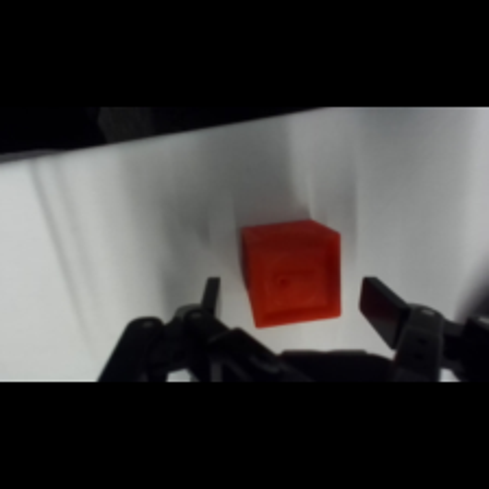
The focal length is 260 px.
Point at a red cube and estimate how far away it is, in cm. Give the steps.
Pixel: (291, 273)
Opposite edges: (245, 278), (338, 267)
Apparent size = sqrt((338 - 245)^2 + (278 - 267)^2) = 94 px
Physical size: about 5.7 cm
Distance = focal length * physical size / apparent size = 260 * 5.7 / 94 = 15.8 cm
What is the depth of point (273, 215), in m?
0.20
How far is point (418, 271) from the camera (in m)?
0.21
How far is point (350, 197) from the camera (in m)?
0.20
